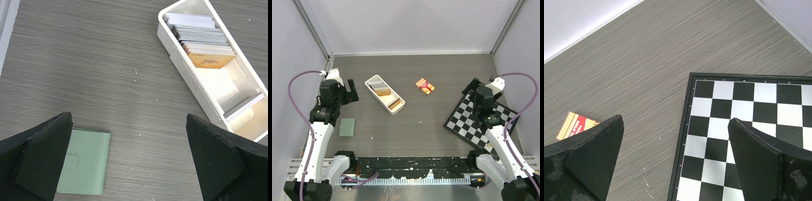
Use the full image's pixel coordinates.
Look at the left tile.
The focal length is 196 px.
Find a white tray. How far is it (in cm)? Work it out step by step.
Pixel: (186, 72)
Edge pixels: (172, 4), (261, 139)
Span in the image = sqrt((261 - 172)**2 + (139 - 4)**2) = 162 px
True span ~ 27.0 cm
Depth = focal length * true span / span in the image = 196 * 27.0 / 162 = 32.7 cm
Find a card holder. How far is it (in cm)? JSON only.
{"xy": [85, 160], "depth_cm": 32.7}
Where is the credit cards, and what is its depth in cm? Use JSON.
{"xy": [204, 45], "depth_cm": 33.2}
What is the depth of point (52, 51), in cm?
36.6
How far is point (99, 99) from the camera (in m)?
0.36
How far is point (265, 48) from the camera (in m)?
0.41
